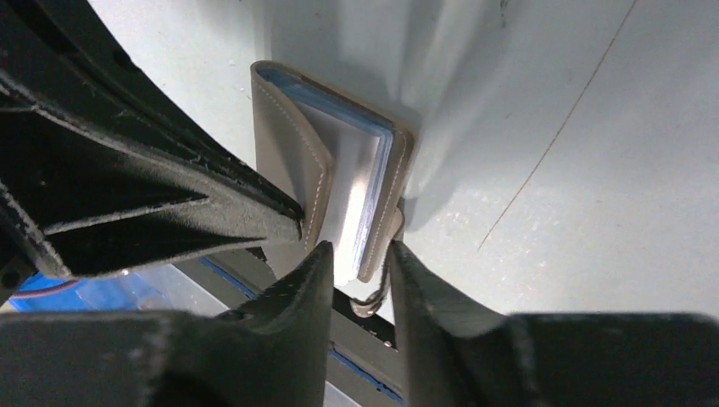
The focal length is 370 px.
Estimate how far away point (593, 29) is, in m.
0.096
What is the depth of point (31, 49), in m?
0.093
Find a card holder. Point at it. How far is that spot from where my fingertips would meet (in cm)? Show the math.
Where the fingertips would meet: pixel (361, 247), depth ≈ 14.9 cm
Card holder: pixel (310, 135), depth ≈ 13.4 cm
Ahead = object depth - fingertip depth = 13.4 - 14.9 = -1.5 cm
Right of the fingertips ≈ -1.8 cm
Down from the fingertips ≈ -4.3 cm
Distance = √(ahead² + right² + down²) = √((-1.5)² + (-1.8)² + (-4.3)²) = 4.9 cm
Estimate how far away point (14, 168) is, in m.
0.103
